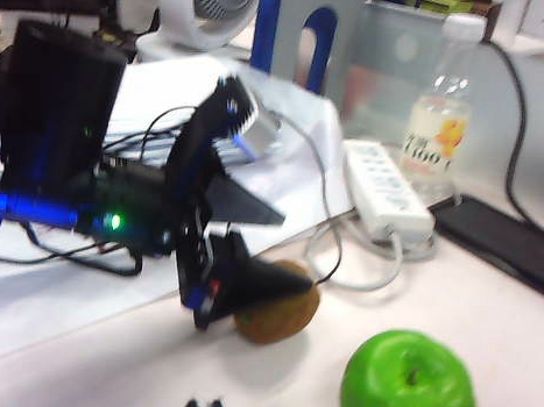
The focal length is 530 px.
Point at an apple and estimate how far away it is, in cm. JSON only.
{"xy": [407, 392], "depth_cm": 29.6}
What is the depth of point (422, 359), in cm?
31.7
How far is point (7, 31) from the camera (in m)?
0.770
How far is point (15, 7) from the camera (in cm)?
95.9
